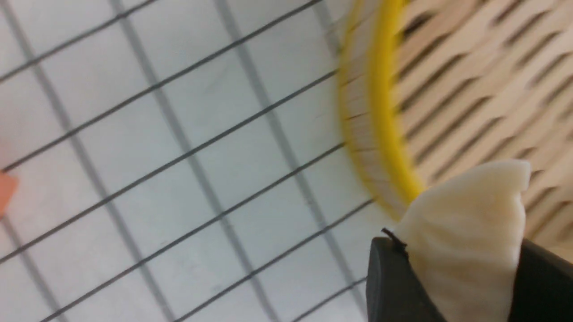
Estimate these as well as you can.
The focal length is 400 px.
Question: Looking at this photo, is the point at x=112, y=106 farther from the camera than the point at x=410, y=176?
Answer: yes

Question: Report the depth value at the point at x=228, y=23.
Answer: 21.8 cm

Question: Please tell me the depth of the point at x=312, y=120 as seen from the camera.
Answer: 22.9 cm

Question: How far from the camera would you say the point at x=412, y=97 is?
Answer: 21.0 cm

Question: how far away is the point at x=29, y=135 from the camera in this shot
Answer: 20.9 cm

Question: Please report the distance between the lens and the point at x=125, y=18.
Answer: 21.0 cm

